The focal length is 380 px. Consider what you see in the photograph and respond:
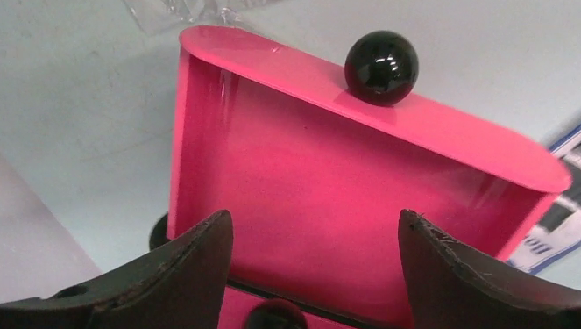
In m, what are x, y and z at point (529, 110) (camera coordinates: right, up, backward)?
(0.150, 0.034, -0.225)

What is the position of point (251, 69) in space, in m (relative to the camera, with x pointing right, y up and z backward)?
(-0.015, 0.037, -0.152)

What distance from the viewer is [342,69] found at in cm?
18.1

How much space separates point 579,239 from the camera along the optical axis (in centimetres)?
25.6

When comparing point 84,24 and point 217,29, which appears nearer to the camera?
point 217,29

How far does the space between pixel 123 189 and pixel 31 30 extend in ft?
0.504

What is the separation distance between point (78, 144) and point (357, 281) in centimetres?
29.4

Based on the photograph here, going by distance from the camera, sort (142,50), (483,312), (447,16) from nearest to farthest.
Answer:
(483,312) < (447,16) < (142,50)

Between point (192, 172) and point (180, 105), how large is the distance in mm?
46

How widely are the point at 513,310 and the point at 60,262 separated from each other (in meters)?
0.504

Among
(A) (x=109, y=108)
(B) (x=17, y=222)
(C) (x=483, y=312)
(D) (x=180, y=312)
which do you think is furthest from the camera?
(B) (x=17, y=222)

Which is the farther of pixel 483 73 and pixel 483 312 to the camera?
pixel 483 73

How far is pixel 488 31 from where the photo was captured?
0.694ft

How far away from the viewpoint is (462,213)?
0.193 metres

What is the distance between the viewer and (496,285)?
2.78 inches

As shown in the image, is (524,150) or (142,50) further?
(142,50)

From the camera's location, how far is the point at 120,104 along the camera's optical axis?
0.330 metres

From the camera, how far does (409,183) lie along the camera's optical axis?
0.643ft

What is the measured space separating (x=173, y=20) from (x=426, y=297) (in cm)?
25.0

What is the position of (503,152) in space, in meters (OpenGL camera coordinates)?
(0.087, 0.005, -0.148)

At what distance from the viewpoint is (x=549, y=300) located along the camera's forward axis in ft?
0.189

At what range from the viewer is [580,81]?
0.682 ft

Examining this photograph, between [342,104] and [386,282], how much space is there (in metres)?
0.136
